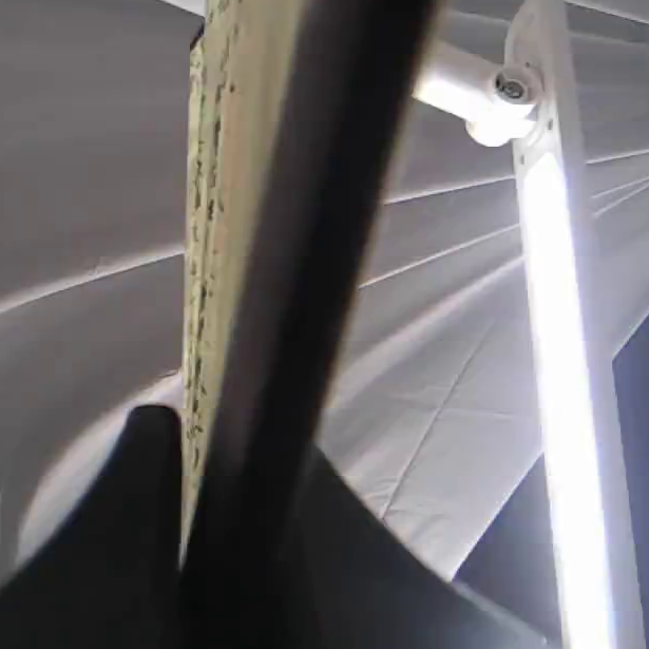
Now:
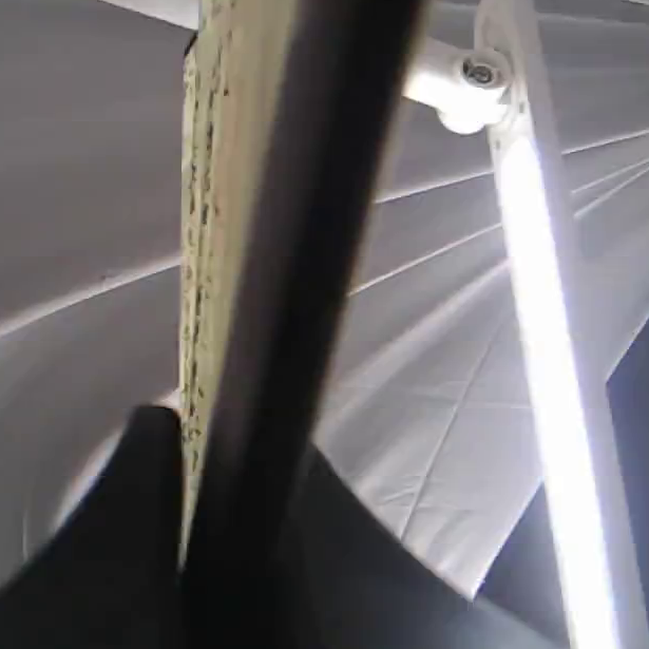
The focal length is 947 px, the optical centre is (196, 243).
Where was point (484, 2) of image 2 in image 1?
[517, 19]
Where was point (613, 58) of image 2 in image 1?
[617, 77]
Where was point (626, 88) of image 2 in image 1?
[628, 107]
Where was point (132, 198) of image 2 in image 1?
[132, 186]
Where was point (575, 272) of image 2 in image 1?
[593, 288]
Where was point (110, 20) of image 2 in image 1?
[122, 7]
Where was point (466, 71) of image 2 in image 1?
[498, 85]
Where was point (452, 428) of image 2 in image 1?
[433, 433]
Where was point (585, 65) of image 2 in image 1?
[589, 82]
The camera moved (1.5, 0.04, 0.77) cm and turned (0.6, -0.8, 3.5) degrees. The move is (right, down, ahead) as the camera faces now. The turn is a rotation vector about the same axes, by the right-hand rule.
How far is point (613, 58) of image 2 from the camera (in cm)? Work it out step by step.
Same point in image 1: (617, 77)
Lens distortion: small
With the camera's turn undone = (617, 77) rotated by (-0.6, 0.8, -3.5) degrees = (621, 60)
Parallax in x = 621 - 613 = 8 px, too small to triangulate
Depth ≈ 138.1 cm
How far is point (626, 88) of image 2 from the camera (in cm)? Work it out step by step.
Same point in image 1: (628, 107)
Lens distortion: small
With the camera's turn undone = (628, 107) rotated by (-0.6, 0.8, -3.5) degrees = (634, 90)
Parallax in x = 634 - 626 = 8 px, too small to triangulate
Depth ≈ 139.8 cm
